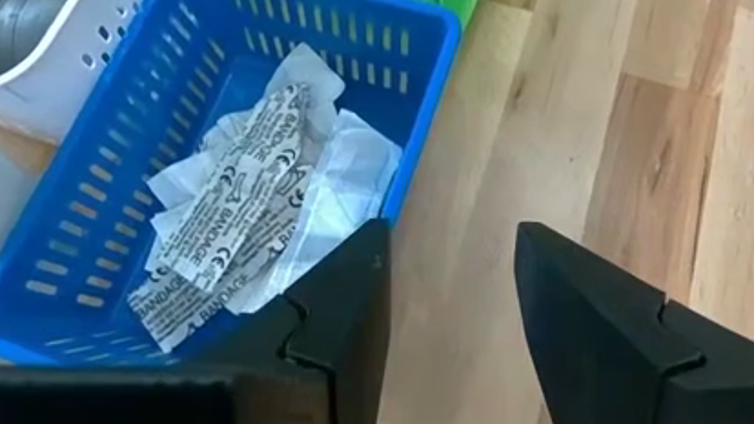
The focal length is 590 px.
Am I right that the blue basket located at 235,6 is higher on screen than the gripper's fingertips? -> yes
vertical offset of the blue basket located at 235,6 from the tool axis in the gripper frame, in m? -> up: 0.031 metres
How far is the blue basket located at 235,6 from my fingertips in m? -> 0.168 metres
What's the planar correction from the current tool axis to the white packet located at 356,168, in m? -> left: 0.028 metres, down: 0.023 metres
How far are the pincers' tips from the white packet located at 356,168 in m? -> 0.111 metres
